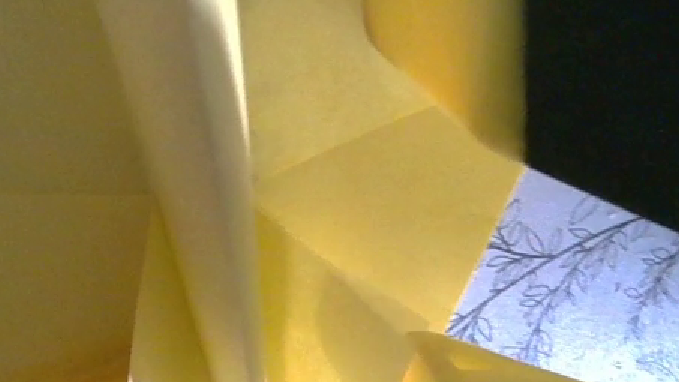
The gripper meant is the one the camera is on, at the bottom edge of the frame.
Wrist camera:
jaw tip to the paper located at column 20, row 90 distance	6 cm
